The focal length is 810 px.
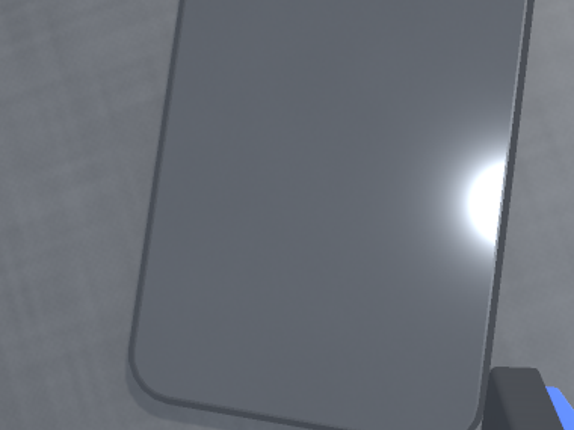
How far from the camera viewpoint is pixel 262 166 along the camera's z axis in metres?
0.162

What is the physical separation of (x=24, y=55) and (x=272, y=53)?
0.058 metres

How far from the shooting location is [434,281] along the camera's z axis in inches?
6.15

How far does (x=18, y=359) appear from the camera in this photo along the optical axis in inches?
7.00

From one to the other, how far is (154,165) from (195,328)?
0.036 meters

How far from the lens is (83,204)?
17.6cm

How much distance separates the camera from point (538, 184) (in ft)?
0.530

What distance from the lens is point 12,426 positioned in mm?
178

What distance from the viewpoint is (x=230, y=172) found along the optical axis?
6.42 inches

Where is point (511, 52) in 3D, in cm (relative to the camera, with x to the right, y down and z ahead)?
(4.3, -3.2, 15.5)

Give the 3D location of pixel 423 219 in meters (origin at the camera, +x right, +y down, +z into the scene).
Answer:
(0.026, 0.001, 0.157)

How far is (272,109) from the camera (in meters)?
0.162
